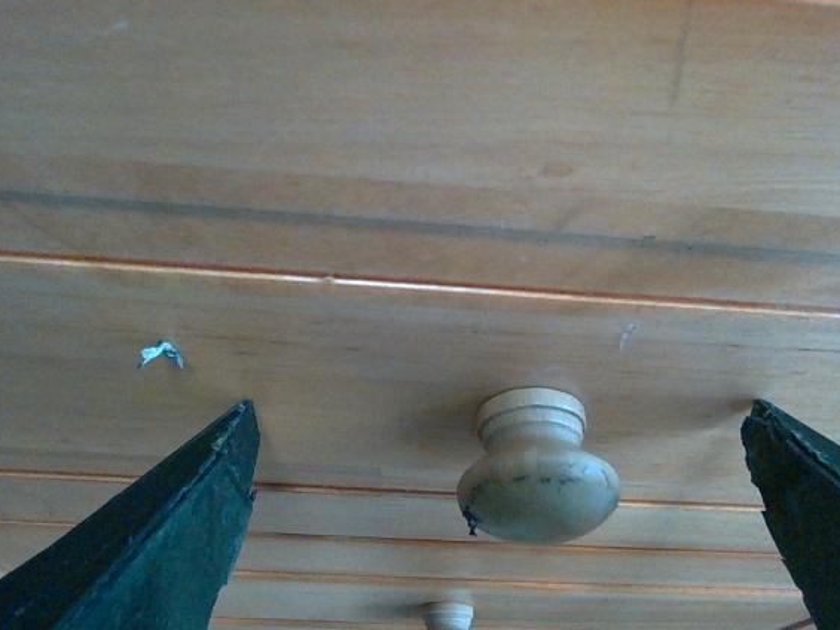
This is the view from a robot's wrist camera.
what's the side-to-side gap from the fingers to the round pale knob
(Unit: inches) right 0.2
